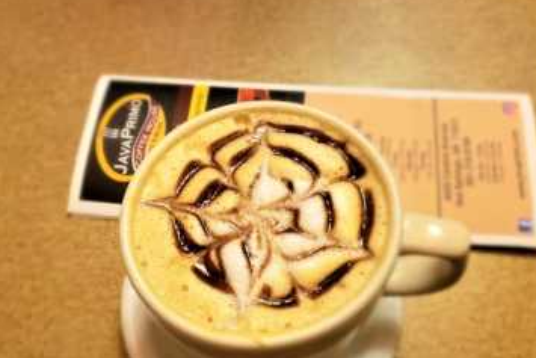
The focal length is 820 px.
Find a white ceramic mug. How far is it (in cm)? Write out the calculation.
Position in the image: (396, 274)
Opposite edges: (124, 256), (465, 256)
Apparent span = 465 − 124 = 341 px
True span ≈ 13.6 cm
Depth = focal length × true span ÷ apparent span = 820 × 13.6 ÷ 341 = 32.7 cm
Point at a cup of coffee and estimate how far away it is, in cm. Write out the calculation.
Position in the image: (275, 234)
Opposite edges: (121, 222), (468, 246)
Apparent span = √((468 − 121)² + (246 − 222)²) = 348 px
True span ≈ 14.6 cm
Depth = focal length × true span ÷ apparent span = 820 × 14.6 ÷ 348 = 34.4 cm
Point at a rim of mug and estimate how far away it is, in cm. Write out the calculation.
Position in the image: (283, 337)
Opposite edges: (123, 240), (400, 234)
Apparent span = √((400 − 123)² + (240 − 234)²) = 277 px
True span ≈ 10.7 cm
Depth = focal length × true span ÷ apparent span = 820 × 10.7 ÷ 277 = 31.7 cm
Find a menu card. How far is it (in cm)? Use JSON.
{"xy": [403, 126], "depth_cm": 45.9}
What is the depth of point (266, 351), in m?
0.313
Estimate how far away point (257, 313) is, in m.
0.327
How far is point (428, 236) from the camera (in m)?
0.326
